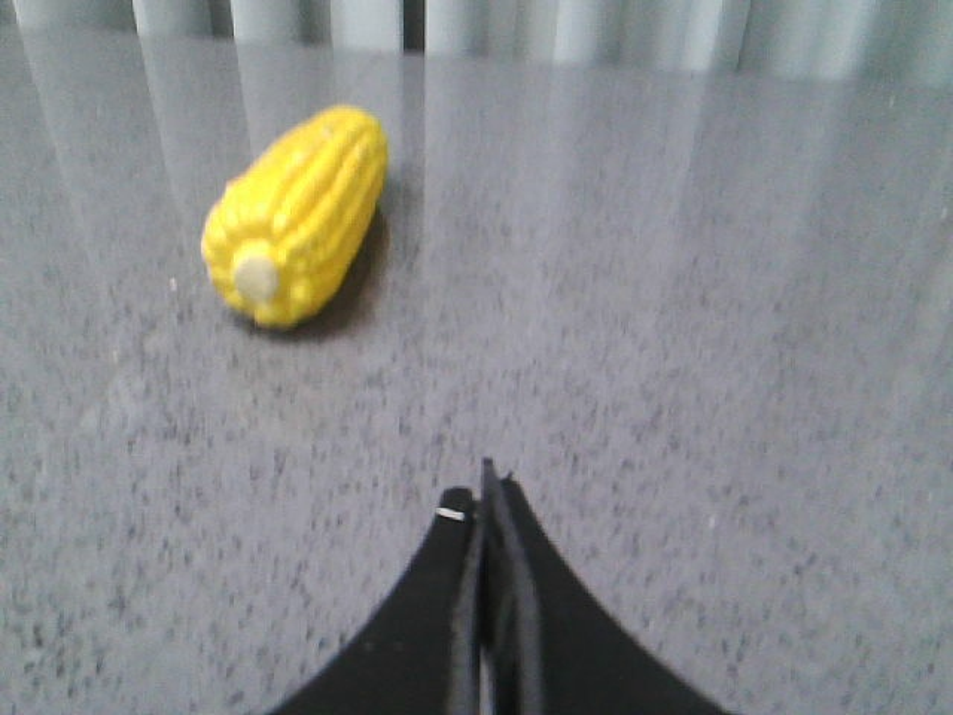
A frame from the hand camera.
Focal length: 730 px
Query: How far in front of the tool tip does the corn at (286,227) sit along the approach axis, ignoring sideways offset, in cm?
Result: 14.1 cm along the approach axis.
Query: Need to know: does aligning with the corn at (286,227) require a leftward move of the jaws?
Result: yes
